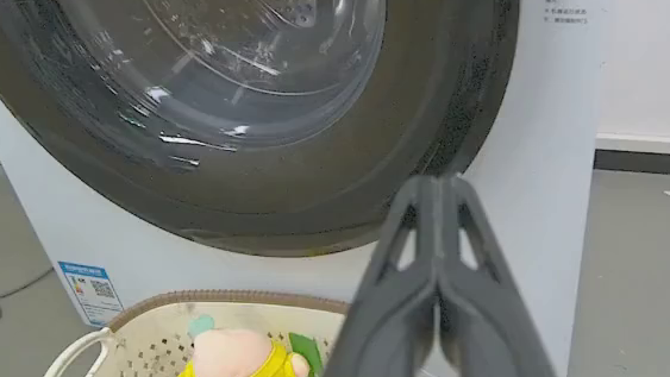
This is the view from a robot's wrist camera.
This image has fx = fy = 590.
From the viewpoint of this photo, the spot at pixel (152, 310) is 26 inches away.
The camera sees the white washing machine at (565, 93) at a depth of 16 inches.
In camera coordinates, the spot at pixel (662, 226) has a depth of 33 inches.
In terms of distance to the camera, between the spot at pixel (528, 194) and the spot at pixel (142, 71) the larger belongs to the spot at pixel (142, 71).
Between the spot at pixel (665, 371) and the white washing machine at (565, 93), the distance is 17 inches.
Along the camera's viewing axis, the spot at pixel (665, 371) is 25 inches out.
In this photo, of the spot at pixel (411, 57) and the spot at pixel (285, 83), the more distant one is the spot at pixel (285, 83).
